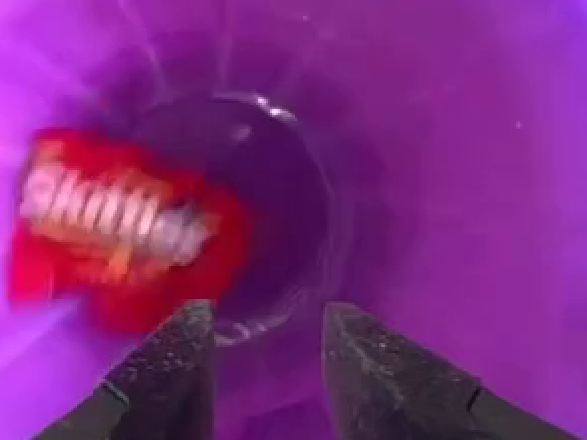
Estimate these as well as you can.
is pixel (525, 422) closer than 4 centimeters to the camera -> no
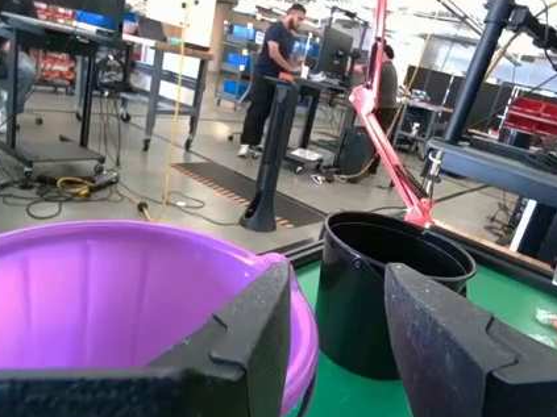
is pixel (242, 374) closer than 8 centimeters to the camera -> yes
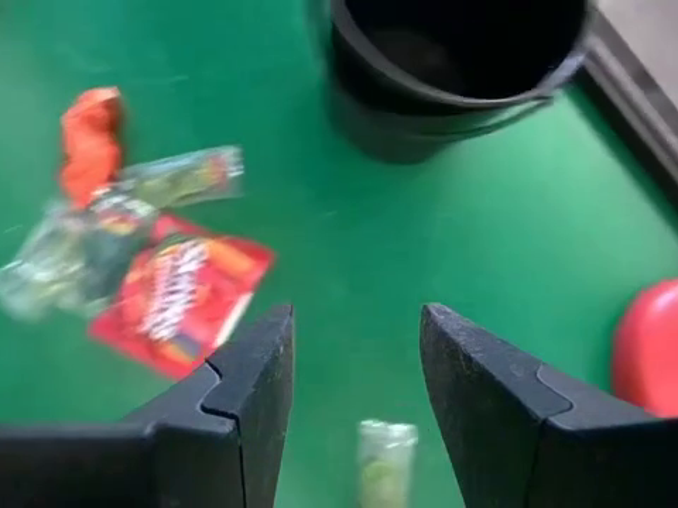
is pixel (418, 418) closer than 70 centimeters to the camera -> yes
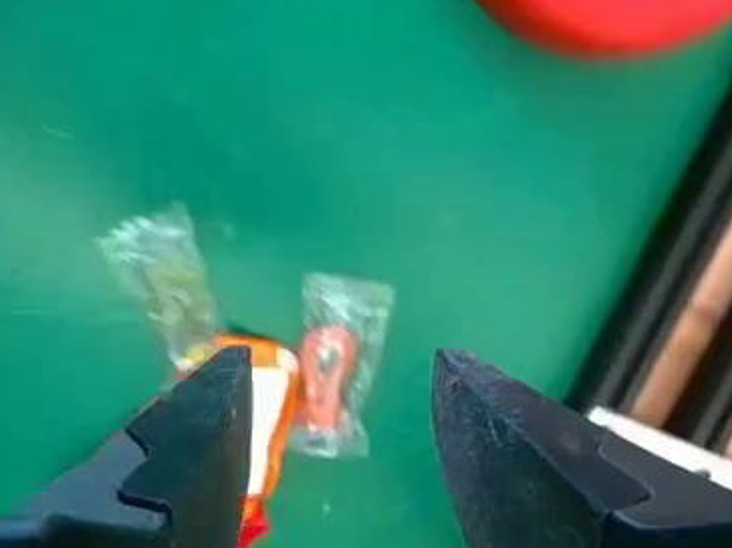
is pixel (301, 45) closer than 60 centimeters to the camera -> yes
